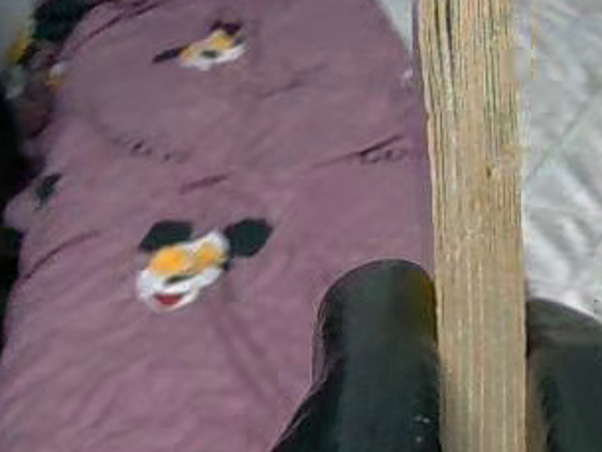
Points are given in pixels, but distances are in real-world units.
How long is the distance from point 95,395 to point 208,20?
68.7 centimetres

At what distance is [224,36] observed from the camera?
1.12 m

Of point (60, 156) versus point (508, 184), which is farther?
point (60, 156)

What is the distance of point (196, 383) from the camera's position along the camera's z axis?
0.61 metres

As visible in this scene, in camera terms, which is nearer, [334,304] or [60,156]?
[334,304]

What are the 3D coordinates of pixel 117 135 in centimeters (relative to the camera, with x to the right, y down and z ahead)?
(-20.8, -10.3, 96.2)

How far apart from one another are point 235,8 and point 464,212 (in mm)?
1166

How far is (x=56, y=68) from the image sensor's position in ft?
4.02

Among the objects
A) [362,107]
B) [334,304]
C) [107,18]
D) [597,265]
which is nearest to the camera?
[334,304]

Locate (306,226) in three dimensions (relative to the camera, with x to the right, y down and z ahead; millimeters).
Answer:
(6, 0, 733)

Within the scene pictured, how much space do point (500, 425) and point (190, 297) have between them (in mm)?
642

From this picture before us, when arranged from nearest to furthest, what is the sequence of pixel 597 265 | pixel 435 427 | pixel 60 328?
pixel 435 427 < pixel 597 265 < pixel 60 328

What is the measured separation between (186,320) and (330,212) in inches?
6.48

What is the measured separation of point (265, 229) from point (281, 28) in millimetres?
453

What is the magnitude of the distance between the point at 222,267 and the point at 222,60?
430mm

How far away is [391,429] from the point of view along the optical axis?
0.208 feet

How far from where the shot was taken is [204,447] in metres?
0.56

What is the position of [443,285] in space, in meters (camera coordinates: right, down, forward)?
(0.014, 0.006, 0.077)

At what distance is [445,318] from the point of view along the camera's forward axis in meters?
0.08

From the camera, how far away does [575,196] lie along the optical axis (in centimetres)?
70.1

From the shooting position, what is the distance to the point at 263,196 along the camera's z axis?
0.79 m

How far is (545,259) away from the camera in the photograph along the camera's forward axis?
0.64 metres
